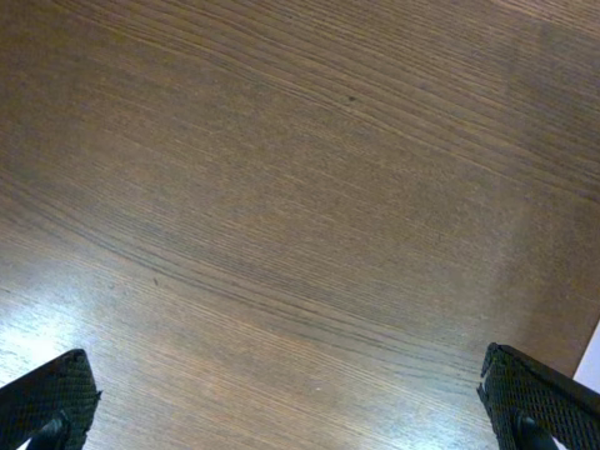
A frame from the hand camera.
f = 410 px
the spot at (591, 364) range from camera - 0.30 m
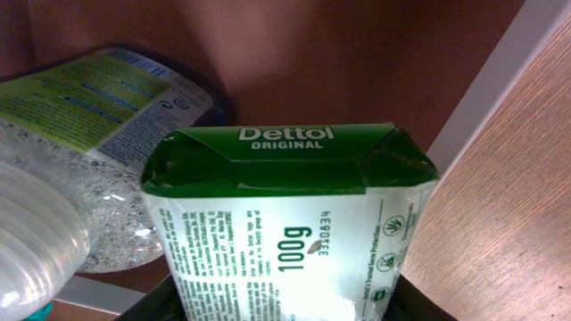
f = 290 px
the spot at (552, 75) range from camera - 0.15 m
